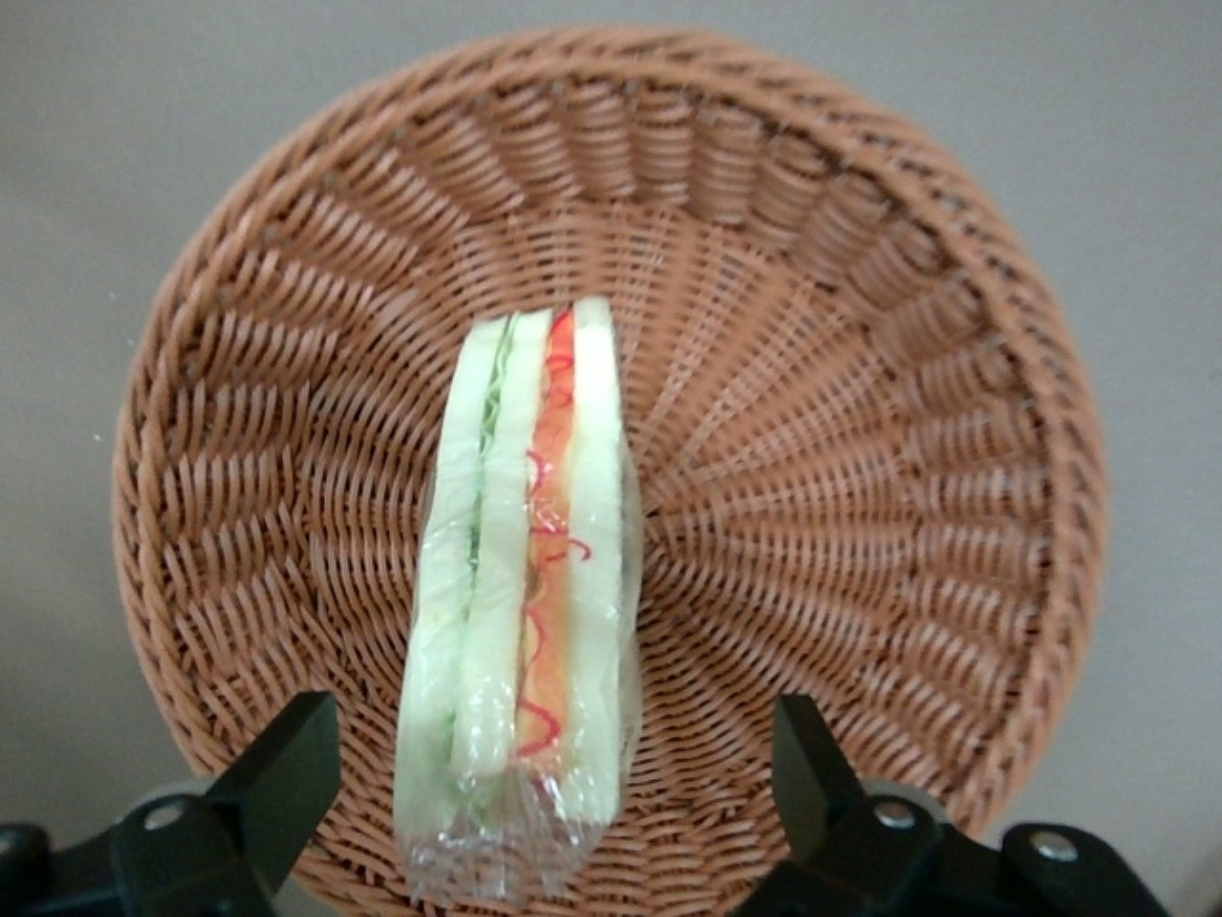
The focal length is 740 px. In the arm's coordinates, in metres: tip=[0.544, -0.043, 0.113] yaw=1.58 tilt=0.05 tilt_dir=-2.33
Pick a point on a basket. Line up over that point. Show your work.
Basket: pixel (860, 480)
Going straight down, the gripper lands at: (561, 705)
Offset right in the picture ≈ 0.092 m
Offset up in the picture ≈ 0.035 m
Picture right, in the arm's axes = (cos(yaw), sin(yaw)) = (cos(1.58), sin(1.58)) = (-0.009, 1.000)
Picture up, in the arm's axes = (-sin(yaw), cos(yaw)) = (-1.000, -0.009)
Move = offset right * picture right + offset up * picture up = 0.092 * (-0.009, 1.000) + 0.035 * (-1.000, -0.009) = (-0.036, 0.092) m
Target = tip + move = (0.544, -0.043) + (-0.036, 0.092) = (0.508, 0.049) m
Length of the move = sqrt((-0.036)^2 + 0.092^2) = 0.099 m
Already lined up (within 0.02 m)? 0.099 >= 0.02, so no
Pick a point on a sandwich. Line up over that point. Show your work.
Sandwich: pixel (526, 595)
Going straight down, the gripper lands at: (561, 705)
Offset right in the picture ≈ -0.010 m
Offset up in the picture ≈ 0.021 m
Picture right, in the arm's axes = (cos(yaw), sin(yaw)) = (cos(1.58), sin(1.58)) = (-0.009, 1.000)
Picture up, in the arm's axes = (-sin(yaw), cos(yaw)) = (-1.000, -0.009)
Move = offset right * picture right + offset up * picture up = -0.010 * (-0.009, 1.000) + 0.021 * (-1.000, -0.009) = (-0.021, -0.010) m
Target = tip + move = (0.544, -0.043) + (-0.021, -0.010) = (0.523, -0.053) m
Length of the move = sqrt((-0.021)^2 + (-0.010)^2) = 0.023 m
Already lined up (within 0.02 m)? 0.023 >= 0.02, so no
